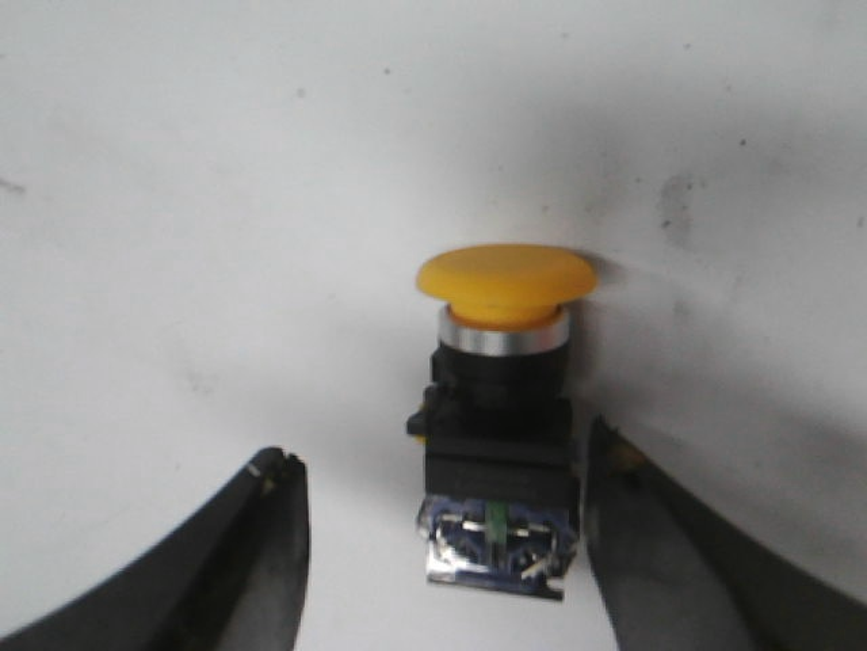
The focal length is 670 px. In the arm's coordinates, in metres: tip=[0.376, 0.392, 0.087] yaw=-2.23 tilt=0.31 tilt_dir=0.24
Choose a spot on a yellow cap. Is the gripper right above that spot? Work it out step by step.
Yellow cap: pixel (497, 285)
Going straight down, the gripper lands at: (475, 439)
Gap right in the picture ≈ 0.005 m
Gap up in the picture ≈ 0.033 m
Picture right, in the arm's axes = (cos(yaw), sin(yaw)) = (cos(-2.23), sin(-2.23)) = (-0.612, -0.790)
Picture up, in the arm's axes = (-sin(yaw), cos(yaw)) = (0.790, -0.612)
Move = gap right · picture right + gap up · picture up = 0.005 · (-0.612, -0.790) + 0.033 · (0.790, -0.612) = (0.023, -0.024) m
Goal = tip + move = (0.376, 0.392) + (0.023, -0.024) = (0.399, 0.368) m
Length of the move = √(0.023² + (-0.024)²) = 0.033 m
Lined up (within 0.02 m)? 0.033 ≥ 0.02, so no
